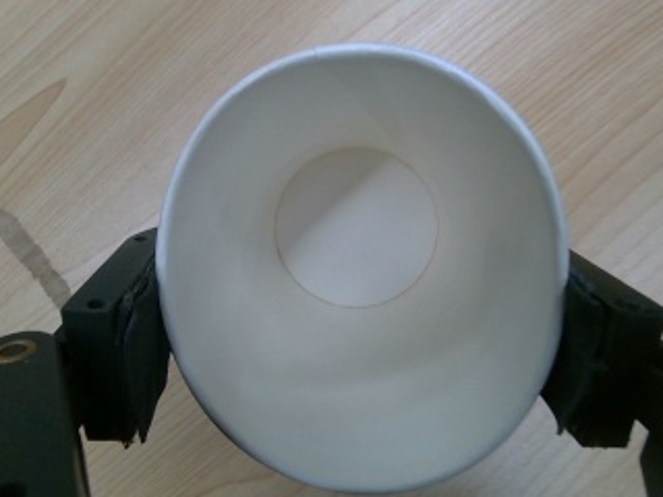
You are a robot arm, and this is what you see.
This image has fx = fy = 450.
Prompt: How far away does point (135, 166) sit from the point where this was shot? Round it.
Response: 16 centimeters

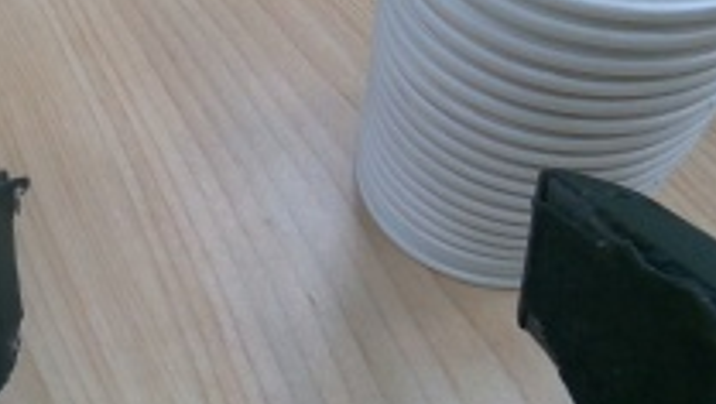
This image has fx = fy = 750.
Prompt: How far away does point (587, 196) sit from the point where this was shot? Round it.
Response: 9 centimeters

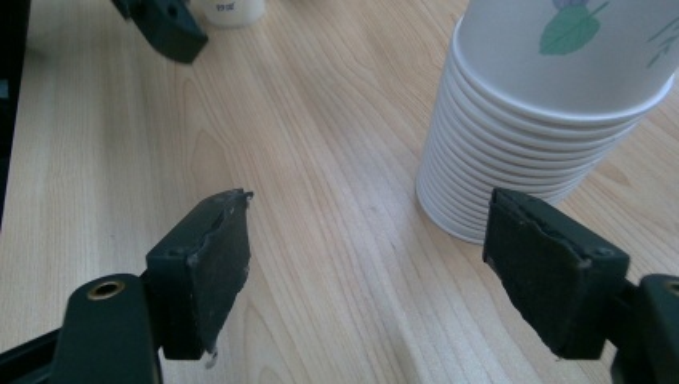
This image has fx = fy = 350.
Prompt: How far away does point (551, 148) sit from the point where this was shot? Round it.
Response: 12 centimeters

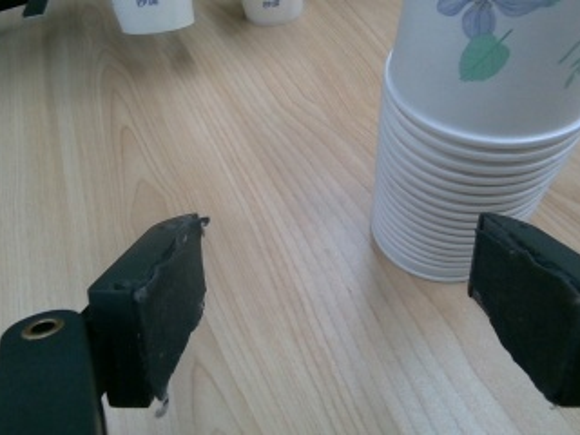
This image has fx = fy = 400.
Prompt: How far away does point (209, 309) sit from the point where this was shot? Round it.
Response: 20 centimeters

